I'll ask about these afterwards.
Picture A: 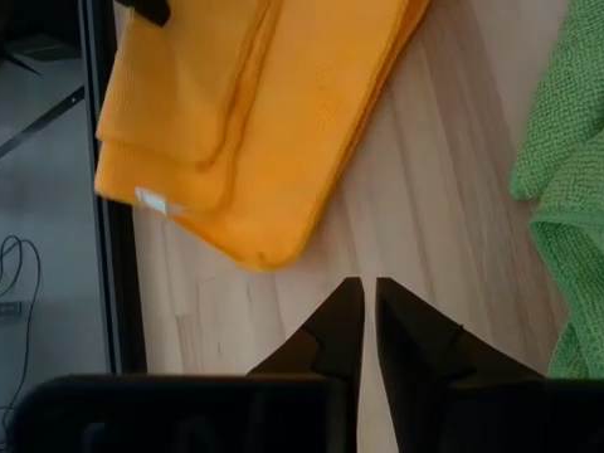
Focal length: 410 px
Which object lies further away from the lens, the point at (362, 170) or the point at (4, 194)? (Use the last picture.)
point at (4, 194)

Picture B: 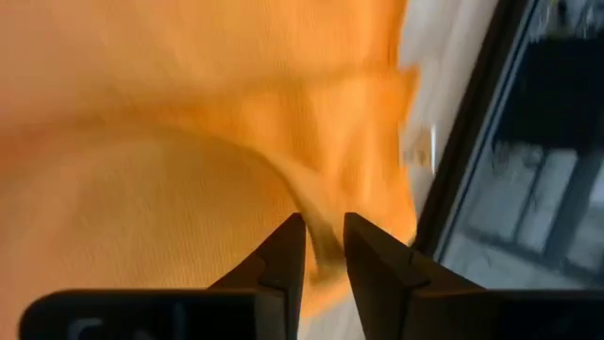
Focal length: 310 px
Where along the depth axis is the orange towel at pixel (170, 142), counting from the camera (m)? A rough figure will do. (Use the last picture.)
0.1

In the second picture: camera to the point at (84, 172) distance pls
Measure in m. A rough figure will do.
0.1

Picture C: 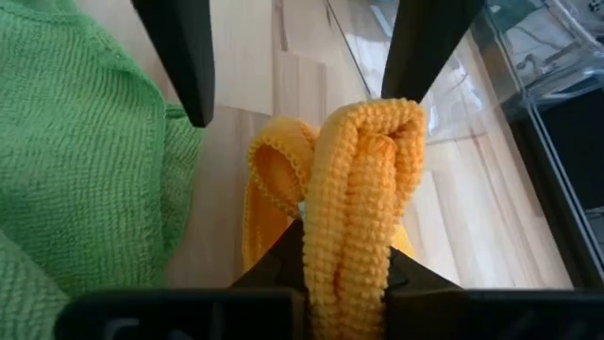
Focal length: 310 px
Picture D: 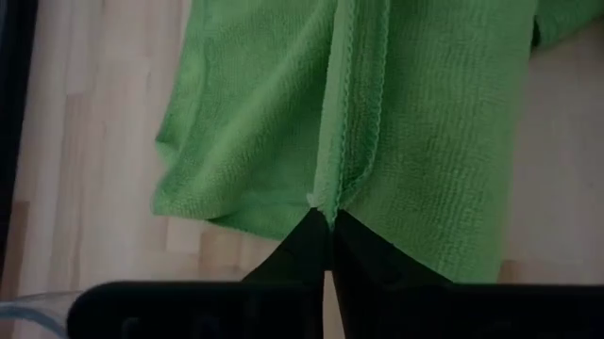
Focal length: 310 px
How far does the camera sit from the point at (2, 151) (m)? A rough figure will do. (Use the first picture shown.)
2.5

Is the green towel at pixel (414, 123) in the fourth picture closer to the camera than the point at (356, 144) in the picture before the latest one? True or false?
False.

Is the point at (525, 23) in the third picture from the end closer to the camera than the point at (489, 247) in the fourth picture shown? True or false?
False.

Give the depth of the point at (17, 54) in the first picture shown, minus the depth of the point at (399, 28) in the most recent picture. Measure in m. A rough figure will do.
2.2

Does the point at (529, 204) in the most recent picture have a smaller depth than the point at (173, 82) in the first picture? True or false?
True.

